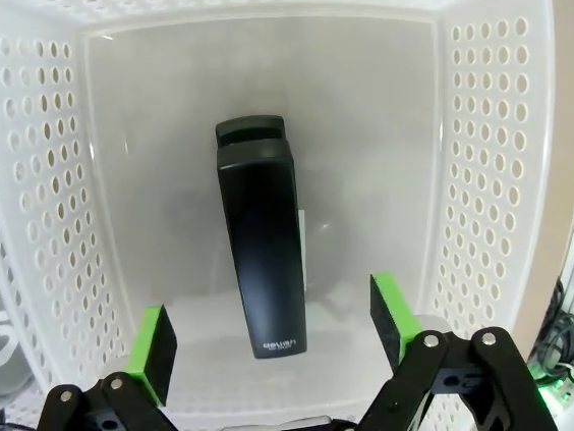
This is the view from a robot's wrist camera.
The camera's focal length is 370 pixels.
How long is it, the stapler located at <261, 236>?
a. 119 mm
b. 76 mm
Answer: a. 119 mm
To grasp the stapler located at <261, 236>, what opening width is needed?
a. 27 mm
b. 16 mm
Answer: a. 27 mm
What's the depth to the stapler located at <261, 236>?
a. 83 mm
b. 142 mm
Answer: b. 142 mm
